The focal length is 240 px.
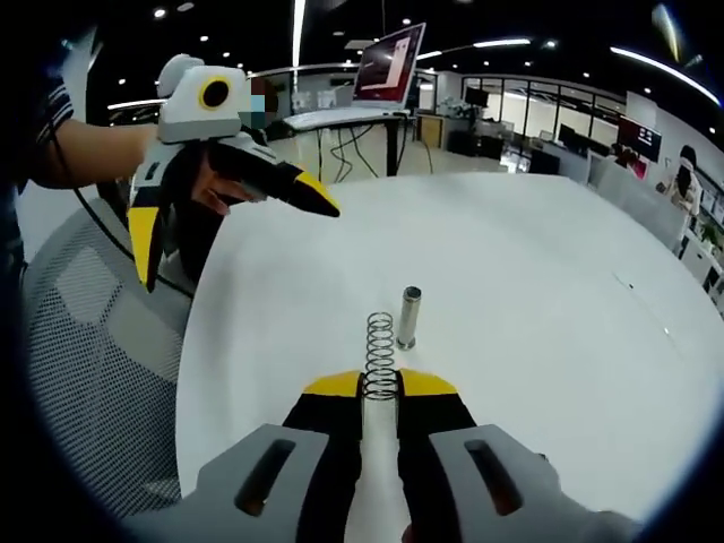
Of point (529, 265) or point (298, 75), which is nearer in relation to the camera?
point (529, 265)

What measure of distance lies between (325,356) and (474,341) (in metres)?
0.123

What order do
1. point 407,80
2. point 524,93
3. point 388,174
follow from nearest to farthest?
1. point 407,80
2. point 388,174
3. point 524,93

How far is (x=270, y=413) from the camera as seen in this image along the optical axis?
135mm

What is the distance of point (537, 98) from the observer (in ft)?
11.261

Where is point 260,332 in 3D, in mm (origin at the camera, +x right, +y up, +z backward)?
(-100, -57, -192)

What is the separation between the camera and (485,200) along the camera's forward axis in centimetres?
42.5

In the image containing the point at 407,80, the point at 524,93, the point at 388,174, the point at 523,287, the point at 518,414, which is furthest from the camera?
the point at 524,93

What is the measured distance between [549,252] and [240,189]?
0.405m

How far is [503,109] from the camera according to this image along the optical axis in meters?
4.152

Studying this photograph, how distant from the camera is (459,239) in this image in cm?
30.9

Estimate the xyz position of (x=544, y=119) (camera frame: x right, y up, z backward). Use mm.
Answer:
(3871, 3342, -3548)

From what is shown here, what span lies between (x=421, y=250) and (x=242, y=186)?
0.213 m

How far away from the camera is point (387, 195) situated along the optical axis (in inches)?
17.02

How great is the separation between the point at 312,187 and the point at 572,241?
423mm

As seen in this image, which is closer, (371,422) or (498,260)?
(371,422)

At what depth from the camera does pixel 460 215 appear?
0.367 metres

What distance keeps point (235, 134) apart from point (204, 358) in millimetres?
203

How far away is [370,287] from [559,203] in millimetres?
563

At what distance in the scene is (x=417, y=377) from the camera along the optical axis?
0.320 ft

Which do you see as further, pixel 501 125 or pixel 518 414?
pixel 501 125

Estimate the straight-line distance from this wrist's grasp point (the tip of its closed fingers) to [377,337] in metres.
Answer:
0.064

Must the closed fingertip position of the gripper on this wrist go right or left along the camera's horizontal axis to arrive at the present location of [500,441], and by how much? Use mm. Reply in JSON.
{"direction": "right", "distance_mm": 31}

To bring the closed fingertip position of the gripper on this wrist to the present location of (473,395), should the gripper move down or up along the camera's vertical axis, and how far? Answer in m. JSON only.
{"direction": "down", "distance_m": 0.030}

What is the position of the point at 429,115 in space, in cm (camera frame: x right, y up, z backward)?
(121.8, 326.4, -430.9)

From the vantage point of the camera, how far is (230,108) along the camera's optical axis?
5.40 inches

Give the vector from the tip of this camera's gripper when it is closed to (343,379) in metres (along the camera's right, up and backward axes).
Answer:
(-0.017, 0.012, 0.026)
